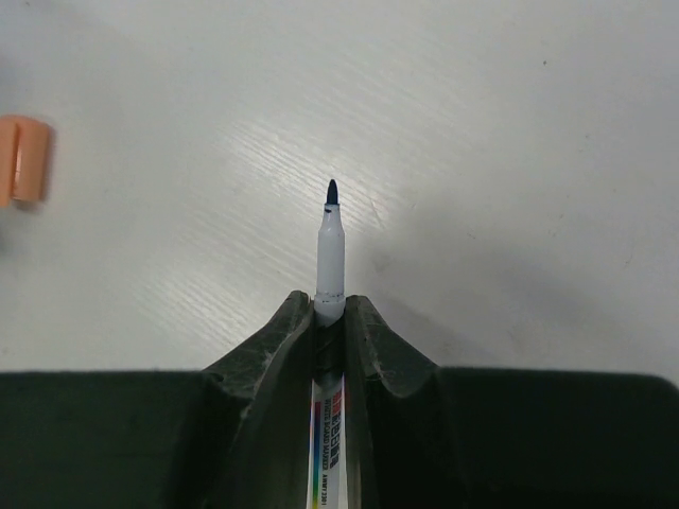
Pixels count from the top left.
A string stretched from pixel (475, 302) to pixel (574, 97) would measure 96 mm.
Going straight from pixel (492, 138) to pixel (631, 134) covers 55 mm.
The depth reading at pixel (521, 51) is 175 mm.
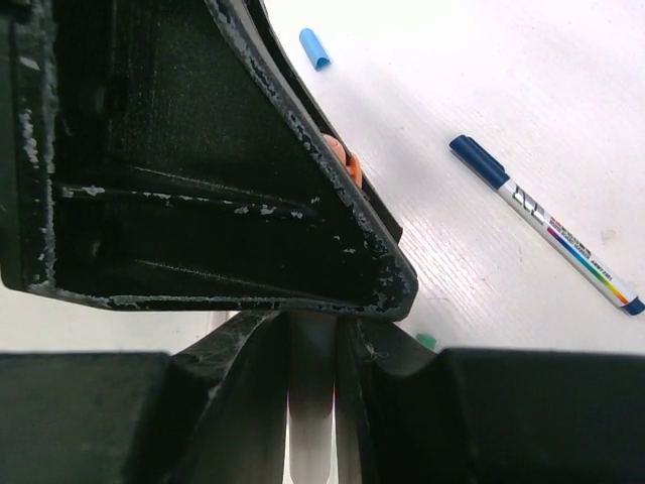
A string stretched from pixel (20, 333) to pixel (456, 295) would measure 344 mm.
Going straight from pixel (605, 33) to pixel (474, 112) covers 91 mm.
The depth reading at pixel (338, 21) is 296 mm.
